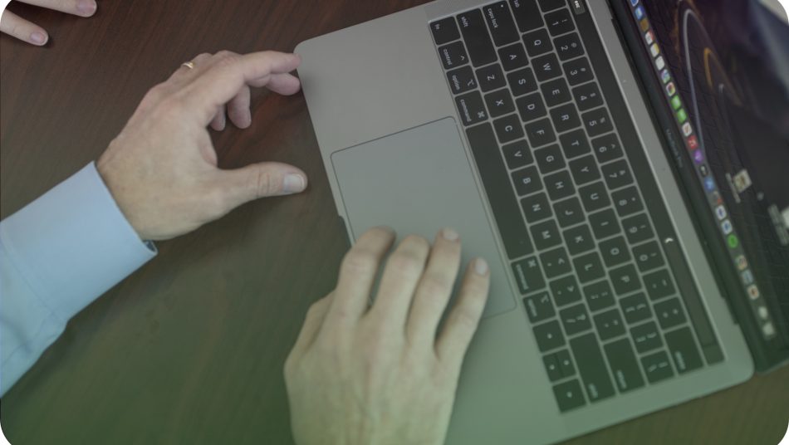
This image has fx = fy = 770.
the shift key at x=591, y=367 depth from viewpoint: 50.1 centimeters
